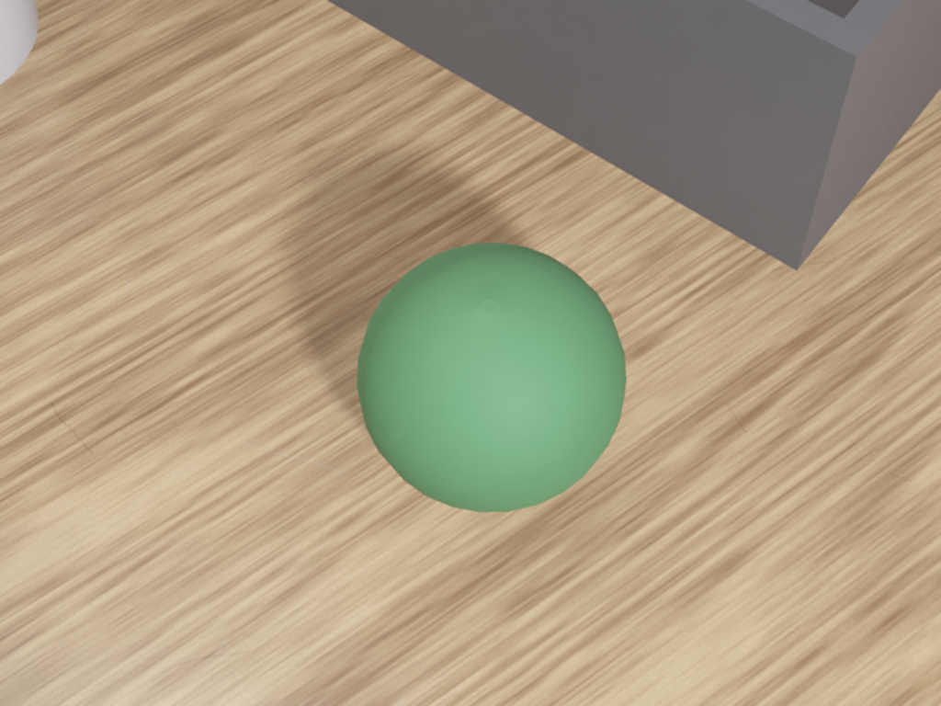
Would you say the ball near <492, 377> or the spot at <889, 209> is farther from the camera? The spot at <889, 209> is the more distant one.
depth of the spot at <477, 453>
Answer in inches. 11.4 inches from the camera.
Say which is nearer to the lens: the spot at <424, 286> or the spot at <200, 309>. It's the spot at <424, 286>.
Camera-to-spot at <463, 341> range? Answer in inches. Looks like 11.3 inches.
